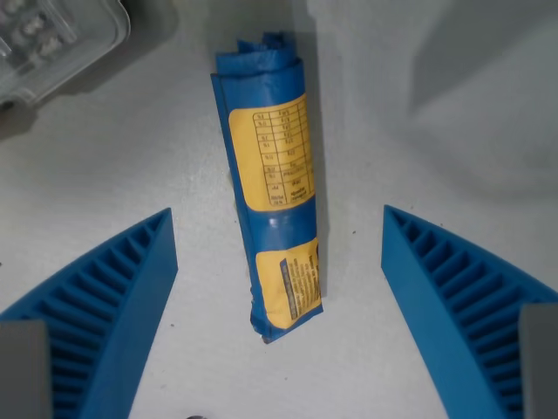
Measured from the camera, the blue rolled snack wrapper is 8.4 inches away.
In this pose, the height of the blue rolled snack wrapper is 1.2 inches.
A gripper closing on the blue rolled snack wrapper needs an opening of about 1.5 inches.
